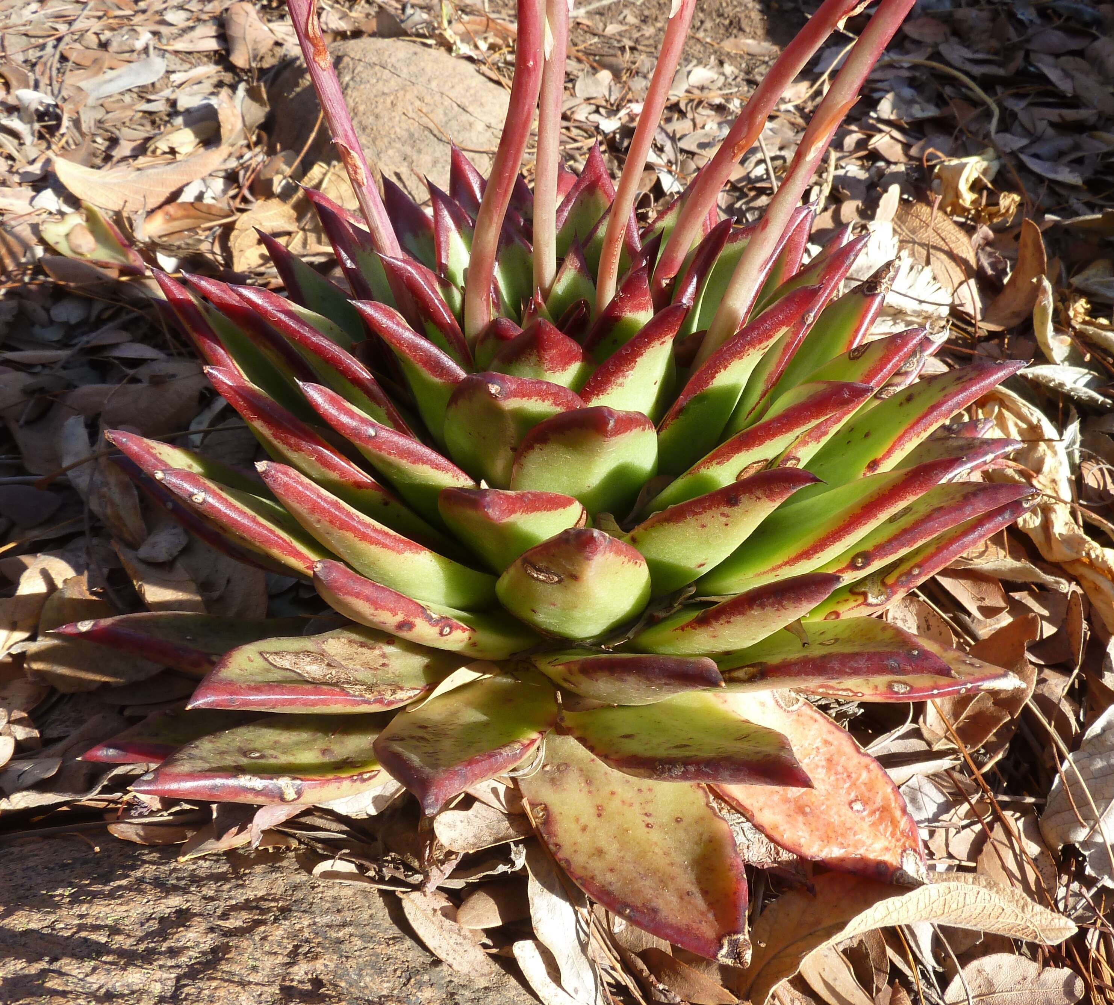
1. Which one is deeper in the image, pixel (860,200) or the brown spotted leaf located at (325,673)?
pixel (860,200)
2. The curled dry leaf located at (136,180): less than 40 cm from camera? Reply YES or NO.
NO.
3. Need depth of pixel (0,778) from the camera. Answer in centimeters. Just the number.
39.5
4. How far off is the gray rock located at (399,109) from pixel (0,778), in centimeters? Just the number.
35.0
5. Looking at this photo, what's the depth of the gray rock located at (399,109), in centimeters? Just the number.
57.0
6. What distance is pixel (73,430) from the camera at, in centimeters? Just the number.
47.2
7. Can you tell how far pixel (2,256) is from the camera, in centimeters? Just the number.
53.0
